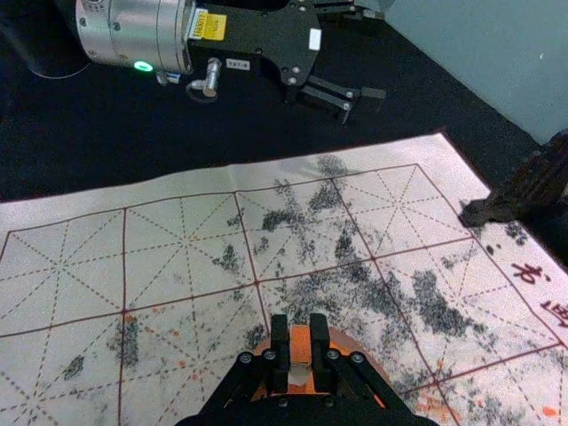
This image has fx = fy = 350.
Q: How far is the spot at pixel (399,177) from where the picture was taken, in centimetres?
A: 35.4 centimetres
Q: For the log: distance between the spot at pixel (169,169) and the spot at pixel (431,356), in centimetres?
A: 28.1 centimetres
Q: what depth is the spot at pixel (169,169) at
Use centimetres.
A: 34.9 centimetres
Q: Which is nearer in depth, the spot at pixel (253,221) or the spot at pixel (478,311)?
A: the spot at pixel (478,311)
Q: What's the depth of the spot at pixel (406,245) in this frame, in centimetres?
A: 29.9 centimetres
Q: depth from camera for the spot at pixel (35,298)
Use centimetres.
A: 25.8 centimetres
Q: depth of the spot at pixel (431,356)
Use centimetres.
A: 23.7 centimetres
